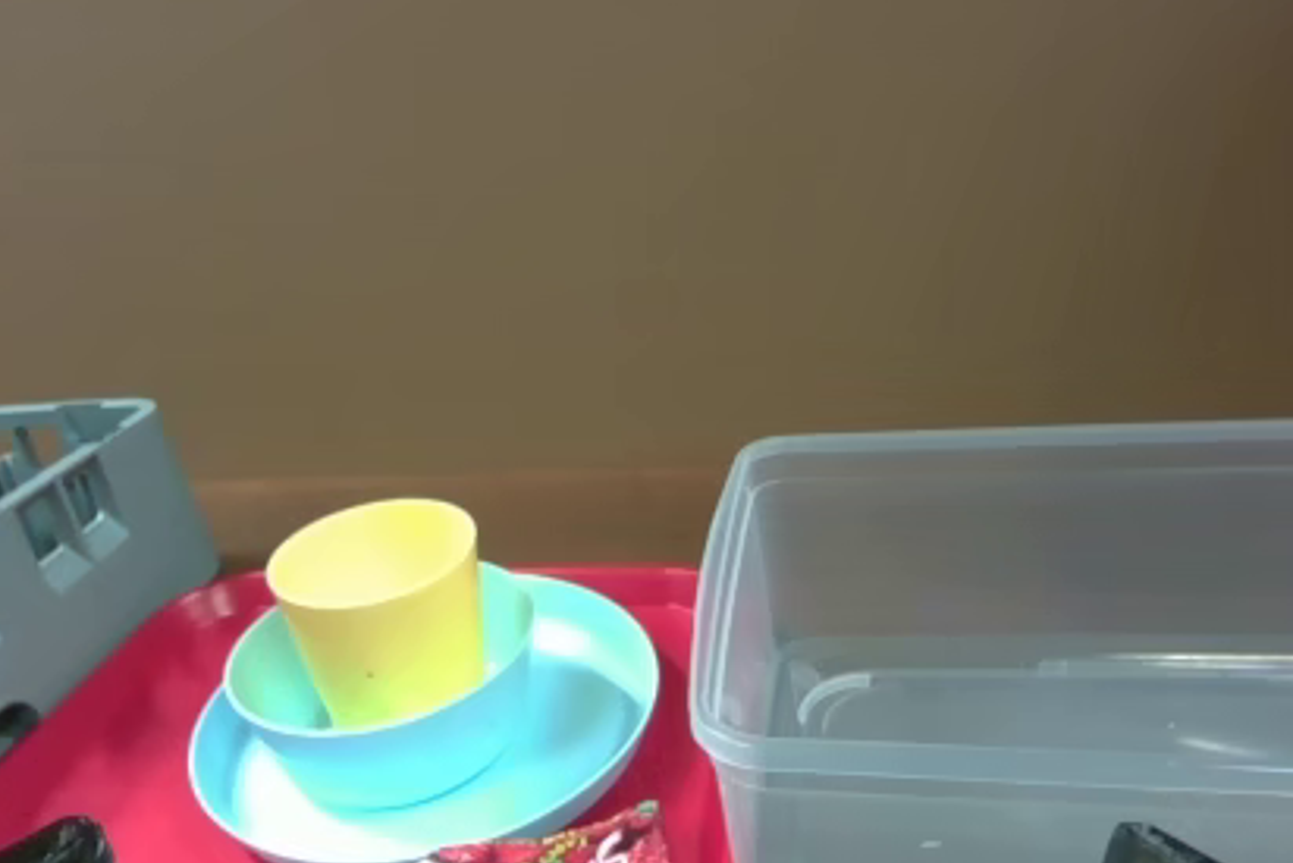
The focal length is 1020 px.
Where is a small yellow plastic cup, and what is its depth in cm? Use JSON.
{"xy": [375, 588], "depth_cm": 35.5}
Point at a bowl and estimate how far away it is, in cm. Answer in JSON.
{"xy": [397, 764], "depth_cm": 34.6}
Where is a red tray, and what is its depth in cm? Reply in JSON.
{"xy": [101, 761], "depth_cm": 41.9}
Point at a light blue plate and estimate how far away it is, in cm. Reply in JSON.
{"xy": [346, 845], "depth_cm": 34.8}
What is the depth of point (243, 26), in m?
0.574
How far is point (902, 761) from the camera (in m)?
0.227
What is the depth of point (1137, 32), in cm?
49.7
